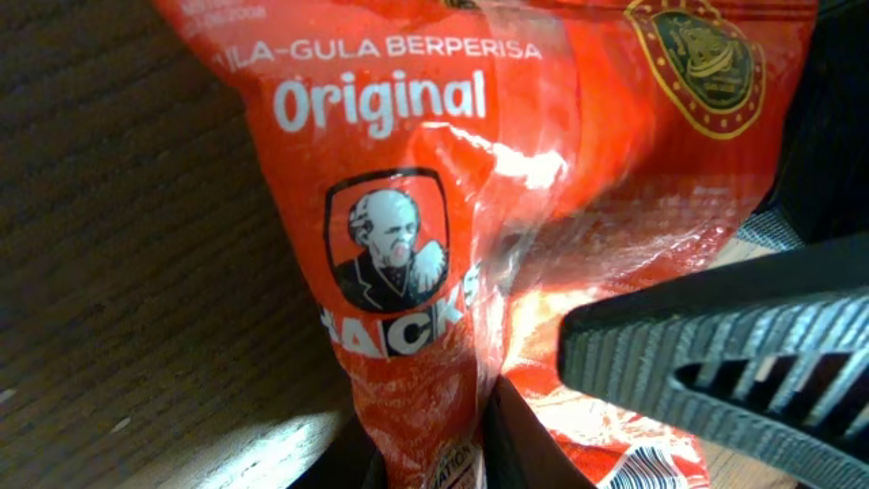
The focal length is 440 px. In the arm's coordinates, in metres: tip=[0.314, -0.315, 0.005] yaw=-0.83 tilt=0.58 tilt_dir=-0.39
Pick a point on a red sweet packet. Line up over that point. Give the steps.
Red sweet packet: at (448, 177)
Where the gripper would land: (433, 400)
Offset right in the picture ≈ -0.010 m, after correcting for the viewing angle (in raw pixels, the point is right of the landing spot)
Offset up in the picture ≈ 0.050 m
Picture right, in the arm's axes = (cos(yaw), sin(yaw)) = (cos(-0.83), sin(-0.83)) = (0.675, -0.738)
Picture up, in the arm's axes = (-sin(yaw), cos(yaw)) = (0.738, 0.675)
Move = offset right · picture right + offset up · picture up = -0.010 · (0.675, -0.738) + 0.050 · (0.738, 0.675) = (0.030, 0.041) m
Target = tip + move = (0.314, -0.315) + (0.030, 0.041) = (0.344, -0.274) m
Distance to move = √(0.030² + 0.041²) = 0.051 m
Lined up before moving (within 0.02 m)? 0.051 ≥ 0.02, so no
